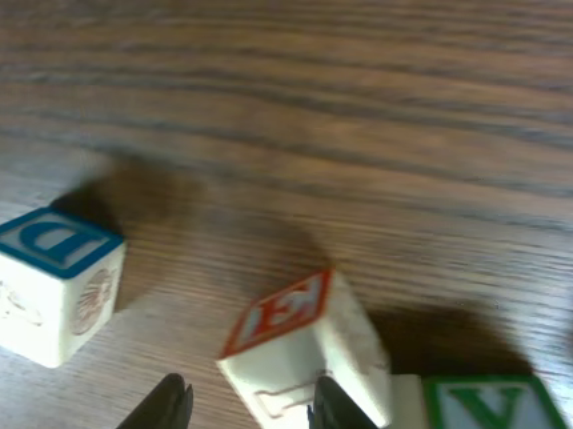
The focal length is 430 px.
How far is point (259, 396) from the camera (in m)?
0.104
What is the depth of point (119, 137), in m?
0.123
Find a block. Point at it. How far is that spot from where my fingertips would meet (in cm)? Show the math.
Where the fingertips would meet: at (245, 397), depth ≈ 9.5 cm
Block: at (44, 259), depth ≈ 11.2 cm
Ahead = object depth − fingertip depth = 11.2 − 9.5 = 1.7 cm
Right of the fingertips ≈ -5.2 cm
Down from the fingertips ≈ -2.9 cm
Straight-line distance = √(ahead² + right² + down²) = √(1.7² + (-5.2)² + (-2.9)²) = 6.2 cm
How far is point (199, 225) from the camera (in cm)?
12.6
